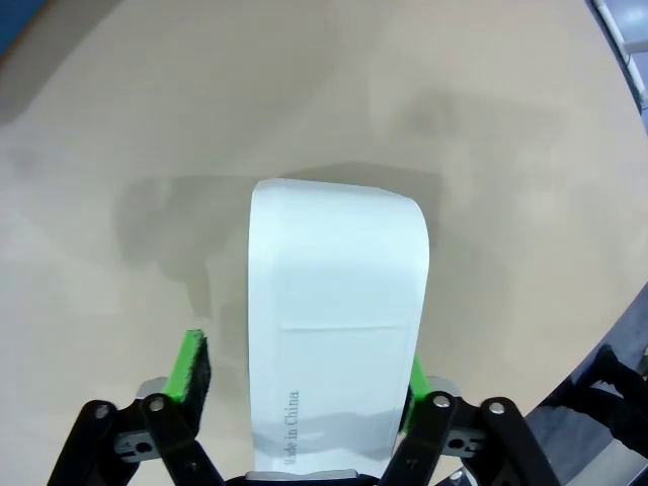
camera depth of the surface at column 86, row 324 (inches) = 8.0
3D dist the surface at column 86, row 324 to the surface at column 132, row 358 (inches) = 1.5
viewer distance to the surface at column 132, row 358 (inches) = 8.0
